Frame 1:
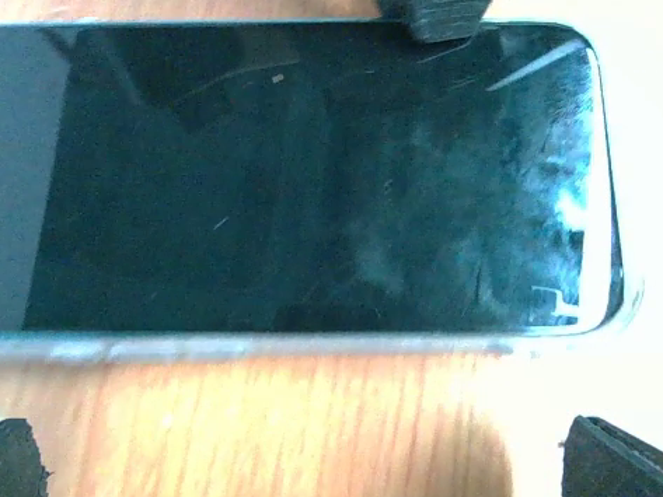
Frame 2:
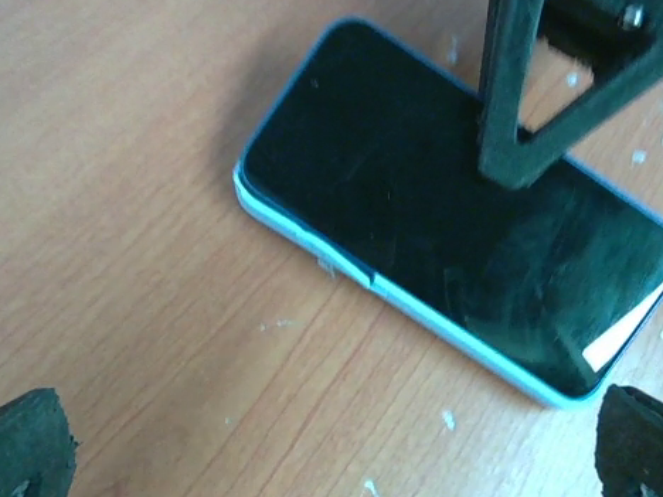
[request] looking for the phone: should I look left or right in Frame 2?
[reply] right
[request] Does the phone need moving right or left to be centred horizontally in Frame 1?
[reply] right
